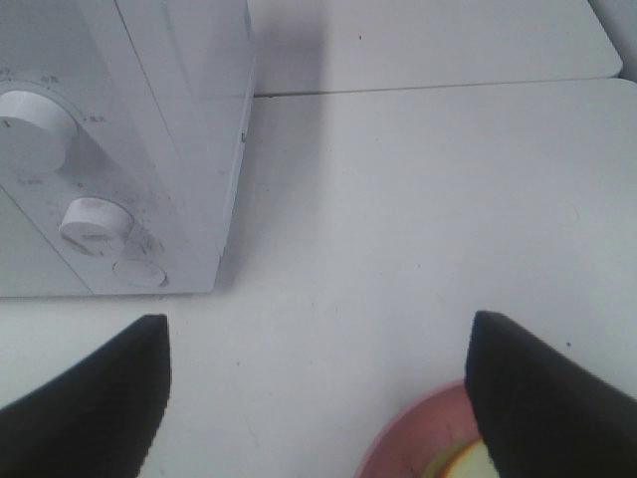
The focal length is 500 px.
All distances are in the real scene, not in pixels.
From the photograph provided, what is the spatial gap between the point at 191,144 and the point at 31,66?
0.118m

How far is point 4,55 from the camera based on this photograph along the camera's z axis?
0.715 ft

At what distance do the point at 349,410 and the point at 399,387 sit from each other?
0.037 m

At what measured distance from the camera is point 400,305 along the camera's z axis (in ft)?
1.233

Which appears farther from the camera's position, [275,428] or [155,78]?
[275,428]

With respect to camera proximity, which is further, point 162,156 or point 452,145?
point 452,145

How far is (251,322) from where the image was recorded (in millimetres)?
375

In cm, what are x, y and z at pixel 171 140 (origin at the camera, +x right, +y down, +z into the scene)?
(-8.7, -4.6, 29.5)

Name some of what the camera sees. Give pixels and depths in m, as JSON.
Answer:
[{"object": "round button", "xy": [139, 272], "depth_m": 0.353}]

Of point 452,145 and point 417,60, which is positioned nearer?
point 452,145

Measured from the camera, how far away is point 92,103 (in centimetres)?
23.8

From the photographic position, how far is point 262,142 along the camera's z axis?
0.498m

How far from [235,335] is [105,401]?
0.953 ft

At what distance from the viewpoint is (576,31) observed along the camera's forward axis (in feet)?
1.888

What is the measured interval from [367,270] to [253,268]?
0.306 ft

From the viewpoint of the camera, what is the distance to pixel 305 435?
1.056 ft

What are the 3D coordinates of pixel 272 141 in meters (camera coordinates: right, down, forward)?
(-0.046, -0.078, 0.498)

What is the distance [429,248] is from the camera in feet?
1.334
